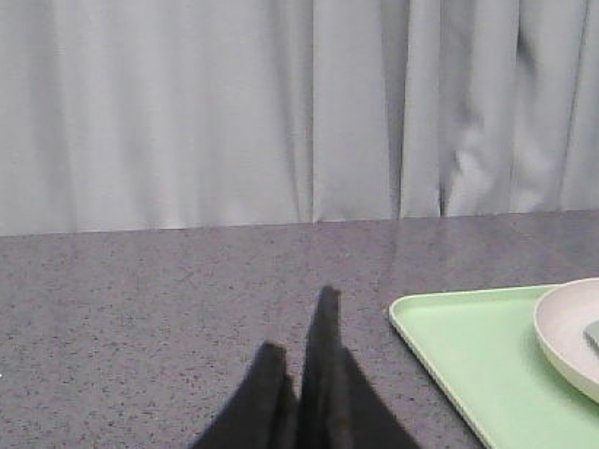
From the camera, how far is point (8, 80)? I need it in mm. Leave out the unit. 704
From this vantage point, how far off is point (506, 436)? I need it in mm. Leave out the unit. 449
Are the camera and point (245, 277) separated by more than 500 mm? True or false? true
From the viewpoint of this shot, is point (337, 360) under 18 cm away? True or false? true
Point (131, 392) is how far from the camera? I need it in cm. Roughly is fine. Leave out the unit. 49
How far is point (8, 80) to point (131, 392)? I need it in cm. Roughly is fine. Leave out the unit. 37
